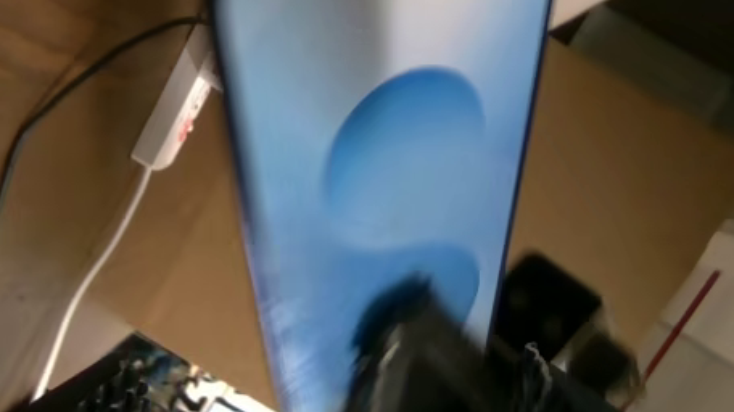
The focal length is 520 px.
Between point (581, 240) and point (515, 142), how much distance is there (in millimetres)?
824

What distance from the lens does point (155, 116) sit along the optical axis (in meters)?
0.475

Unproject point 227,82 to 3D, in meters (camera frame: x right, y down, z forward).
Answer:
(-0.023, -0.021, 0.086)

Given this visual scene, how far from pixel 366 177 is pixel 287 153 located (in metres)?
0.022

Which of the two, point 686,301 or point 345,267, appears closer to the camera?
point 345,267

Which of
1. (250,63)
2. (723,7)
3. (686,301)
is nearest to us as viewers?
(250,63)

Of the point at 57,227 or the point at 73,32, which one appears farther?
the point at 57,227

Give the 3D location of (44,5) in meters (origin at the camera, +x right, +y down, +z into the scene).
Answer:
(-0.174, -0.108, 0.267)

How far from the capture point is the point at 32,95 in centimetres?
29.8

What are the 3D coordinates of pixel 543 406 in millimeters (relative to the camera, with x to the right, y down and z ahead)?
(29, 33, 88)

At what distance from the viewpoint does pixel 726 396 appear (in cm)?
268.6

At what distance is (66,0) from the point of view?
0.282 meters

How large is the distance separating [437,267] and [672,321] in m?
3.296

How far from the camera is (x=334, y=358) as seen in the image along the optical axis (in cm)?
14.1

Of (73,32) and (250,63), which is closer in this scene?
(250,63)

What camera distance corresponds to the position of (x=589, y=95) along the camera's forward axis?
862 mm

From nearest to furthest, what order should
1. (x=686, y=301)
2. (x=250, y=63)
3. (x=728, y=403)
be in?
(x=250, y=63) → (x=728, y=403) → (x=686, y=301)

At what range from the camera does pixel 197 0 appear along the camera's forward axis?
0.444 m

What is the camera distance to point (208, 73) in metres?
0.468

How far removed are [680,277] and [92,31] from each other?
3.033 feet

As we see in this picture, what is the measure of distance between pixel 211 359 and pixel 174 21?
689 mm

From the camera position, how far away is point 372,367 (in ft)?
0.483
